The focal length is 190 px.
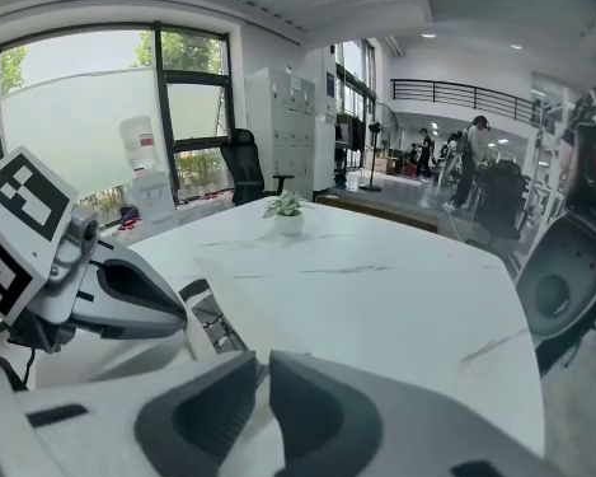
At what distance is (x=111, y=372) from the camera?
102 millimetres

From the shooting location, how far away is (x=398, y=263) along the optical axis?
0.311m

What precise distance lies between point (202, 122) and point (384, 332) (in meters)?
2.815

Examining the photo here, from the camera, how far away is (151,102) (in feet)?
4.965

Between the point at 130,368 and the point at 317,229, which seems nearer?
the point at 130,368

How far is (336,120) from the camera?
12.373ft

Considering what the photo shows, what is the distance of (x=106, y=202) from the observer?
144.7 centimetres

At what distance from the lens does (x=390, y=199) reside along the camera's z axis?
2.913 meters

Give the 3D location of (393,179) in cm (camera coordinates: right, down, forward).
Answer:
(243.4, -149.8, 472.7)

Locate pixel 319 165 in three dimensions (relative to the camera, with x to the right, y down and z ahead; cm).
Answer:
(34.8, -111.8, 293.9)

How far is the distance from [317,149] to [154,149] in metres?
2.159

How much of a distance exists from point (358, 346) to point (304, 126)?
277.3 centimetres

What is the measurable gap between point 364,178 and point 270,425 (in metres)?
4.621

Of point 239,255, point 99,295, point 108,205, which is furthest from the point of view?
point 108,205

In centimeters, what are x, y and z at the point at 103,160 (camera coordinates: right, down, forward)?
(-193.7, -88.2, 131.7)

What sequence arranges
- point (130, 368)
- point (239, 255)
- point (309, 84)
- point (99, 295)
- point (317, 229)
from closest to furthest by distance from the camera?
point (99, 295) < point (130, 368) < point (239, 255) < point (317, 229) < point (309, 84)

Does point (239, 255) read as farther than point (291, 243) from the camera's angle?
No

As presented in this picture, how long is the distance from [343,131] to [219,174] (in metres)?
2.771

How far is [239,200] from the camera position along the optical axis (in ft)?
5.804

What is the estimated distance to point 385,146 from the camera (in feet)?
19.263

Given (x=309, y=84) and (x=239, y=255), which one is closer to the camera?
(x=239, y=255)

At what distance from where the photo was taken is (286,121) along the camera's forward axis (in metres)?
2.173

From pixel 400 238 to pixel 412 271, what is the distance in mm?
129
